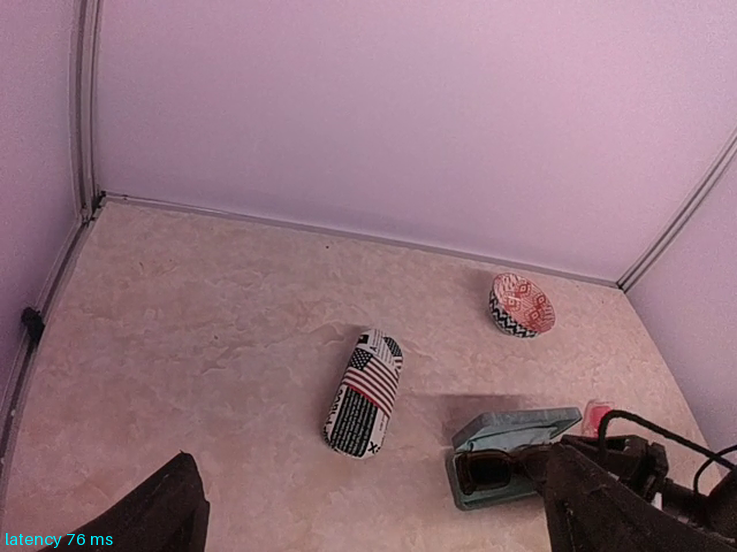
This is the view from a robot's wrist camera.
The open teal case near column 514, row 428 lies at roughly 39.1 cm from the camera.
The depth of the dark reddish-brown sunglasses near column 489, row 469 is 39.9 cm.
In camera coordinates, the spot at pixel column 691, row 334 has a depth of 74.1 cm.
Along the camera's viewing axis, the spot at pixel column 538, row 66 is 49.8 cm out.
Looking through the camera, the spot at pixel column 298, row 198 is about 60.9 cm away.
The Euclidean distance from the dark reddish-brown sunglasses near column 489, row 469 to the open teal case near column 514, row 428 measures 5.6 cm.
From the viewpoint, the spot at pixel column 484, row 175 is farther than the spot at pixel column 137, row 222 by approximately 12.9 cm.
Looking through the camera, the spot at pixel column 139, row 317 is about 40.9 cm away.
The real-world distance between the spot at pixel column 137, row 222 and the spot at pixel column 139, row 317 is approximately 16.8 cm.
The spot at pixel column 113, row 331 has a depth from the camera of 38.3 cm.
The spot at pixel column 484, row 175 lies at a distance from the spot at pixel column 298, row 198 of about 29.9 cm.
